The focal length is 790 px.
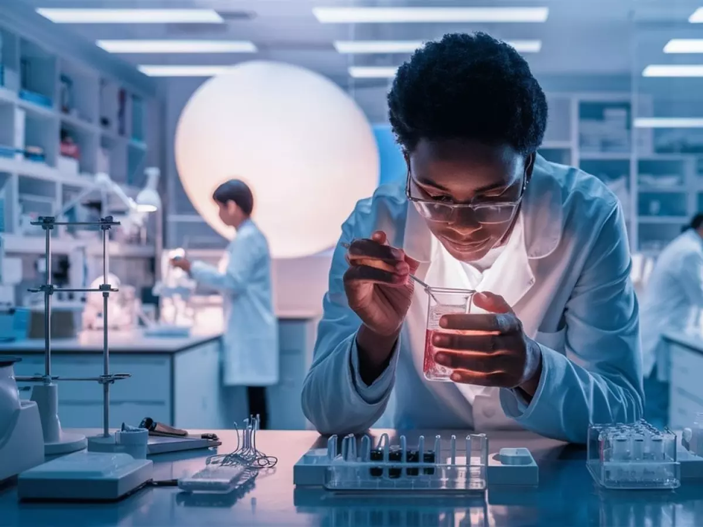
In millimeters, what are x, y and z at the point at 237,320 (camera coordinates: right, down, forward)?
(-687, 345, 4738)

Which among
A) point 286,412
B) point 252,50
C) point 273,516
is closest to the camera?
point 273,516

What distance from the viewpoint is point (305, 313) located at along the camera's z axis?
18.1 ft

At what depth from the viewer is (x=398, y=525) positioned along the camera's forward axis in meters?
0.93

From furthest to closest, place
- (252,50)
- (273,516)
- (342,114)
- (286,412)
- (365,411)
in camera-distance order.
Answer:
(252,50) > (286,412) > (342,114) > (365,411) > (273,516)

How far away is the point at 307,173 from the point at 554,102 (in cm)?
363

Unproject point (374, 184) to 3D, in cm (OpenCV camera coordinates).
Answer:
(13, -44, 437)

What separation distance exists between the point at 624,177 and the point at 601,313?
581cm

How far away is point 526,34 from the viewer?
6.74 meters

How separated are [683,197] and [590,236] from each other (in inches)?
235

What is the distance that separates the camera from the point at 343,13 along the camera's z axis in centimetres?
553

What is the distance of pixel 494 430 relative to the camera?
63.3 inches

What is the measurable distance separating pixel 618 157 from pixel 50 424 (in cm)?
648

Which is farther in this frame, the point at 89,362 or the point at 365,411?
the point at 89,362

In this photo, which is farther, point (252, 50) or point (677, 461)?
point (252, 50)

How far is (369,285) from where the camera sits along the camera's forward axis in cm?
130

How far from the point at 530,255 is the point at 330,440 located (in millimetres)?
690

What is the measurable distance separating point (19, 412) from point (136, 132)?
7.02 metres

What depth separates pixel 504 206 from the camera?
1297 millimetres

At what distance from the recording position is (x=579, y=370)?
1.42m

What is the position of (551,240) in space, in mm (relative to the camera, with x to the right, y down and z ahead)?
(407, -46, 1597)

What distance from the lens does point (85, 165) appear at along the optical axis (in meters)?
6.60

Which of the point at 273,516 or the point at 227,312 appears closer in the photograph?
the point at 273,516
